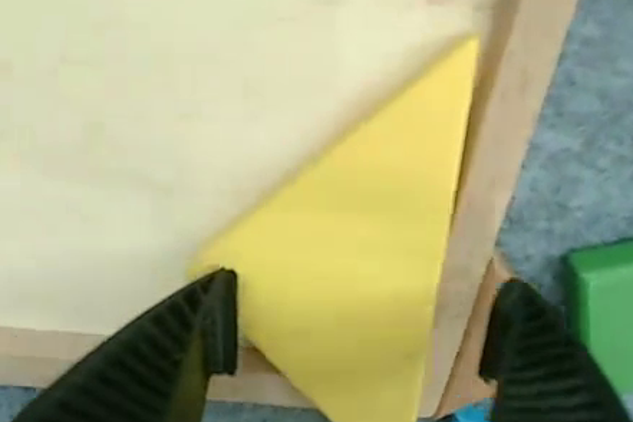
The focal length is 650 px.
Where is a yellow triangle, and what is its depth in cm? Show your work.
Position in the image: (366, 283)
Endpoints: (230, 226), (442, 263)
Apparent size = sqrt((442 - 230)^2 + (263 - 226)^2) = 215 px
Physical size: about 4.1 cm
Distance from the camera = focal length * physical size / apparent size = 650 * 4.1 / 215 = 12.4 cm
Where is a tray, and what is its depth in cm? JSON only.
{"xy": [556, 25], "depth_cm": 10.3}
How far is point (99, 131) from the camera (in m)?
0.119
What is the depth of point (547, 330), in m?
0.102
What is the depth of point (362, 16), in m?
0.109
